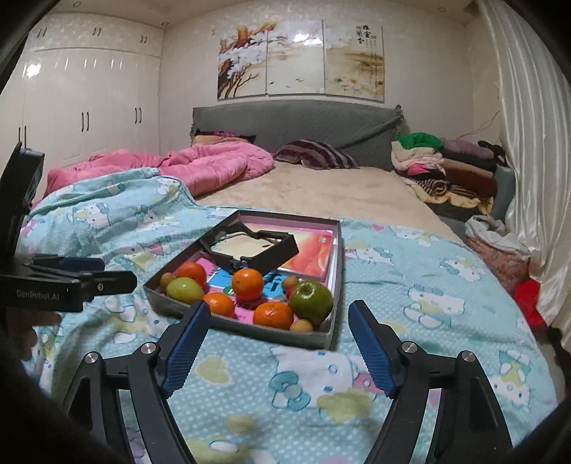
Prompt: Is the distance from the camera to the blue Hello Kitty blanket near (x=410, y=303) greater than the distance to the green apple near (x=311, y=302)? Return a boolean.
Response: true

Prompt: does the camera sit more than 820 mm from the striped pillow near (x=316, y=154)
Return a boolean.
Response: true

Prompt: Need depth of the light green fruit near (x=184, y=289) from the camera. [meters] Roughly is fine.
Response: Around 0.23 m.

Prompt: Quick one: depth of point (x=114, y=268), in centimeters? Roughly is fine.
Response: It's roughly 28 cm from the lens.

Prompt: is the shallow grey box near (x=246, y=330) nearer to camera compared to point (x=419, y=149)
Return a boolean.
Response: true

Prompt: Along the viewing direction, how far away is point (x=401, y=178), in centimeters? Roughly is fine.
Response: Around 134 cm.

